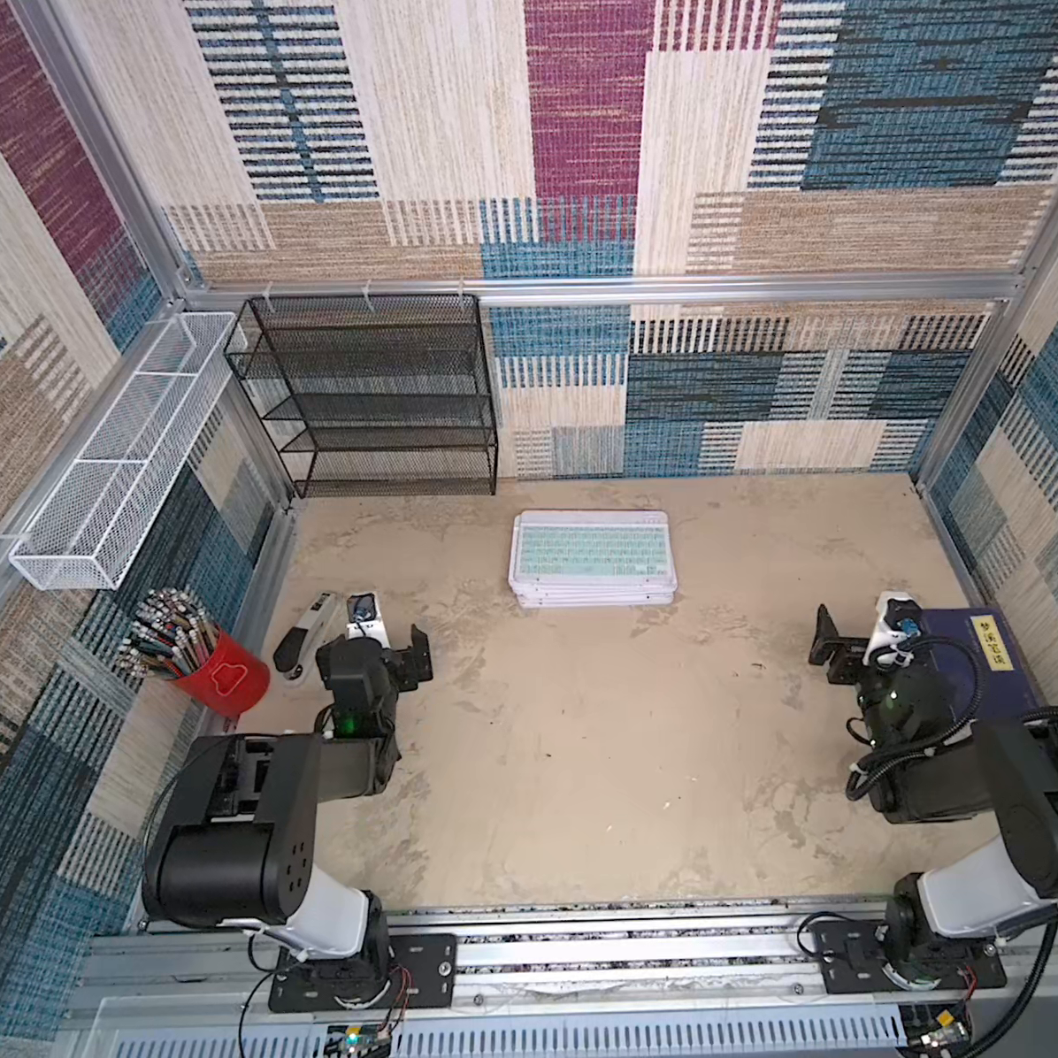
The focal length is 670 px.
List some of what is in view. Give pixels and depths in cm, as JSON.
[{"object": "red pen holder cup", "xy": [232, 680], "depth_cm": 89.8}, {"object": "black wire shelf rack", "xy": [356, 394], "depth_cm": 112.0}, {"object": "white wire mesh basket", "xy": [99, 513], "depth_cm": 73.3}, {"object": "bundle of pens", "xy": [172, 633], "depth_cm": 83.3}]
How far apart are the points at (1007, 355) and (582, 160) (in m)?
0.706
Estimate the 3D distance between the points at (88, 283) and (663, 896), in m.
0.994
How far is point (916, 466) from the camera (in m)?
1.250
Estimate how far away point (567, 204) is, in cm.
88.0
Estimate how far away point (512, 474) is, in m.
1.261
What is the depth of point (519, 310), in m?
1.011
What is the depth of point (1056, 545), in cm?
93.8
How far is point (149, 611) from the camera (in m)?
0.847
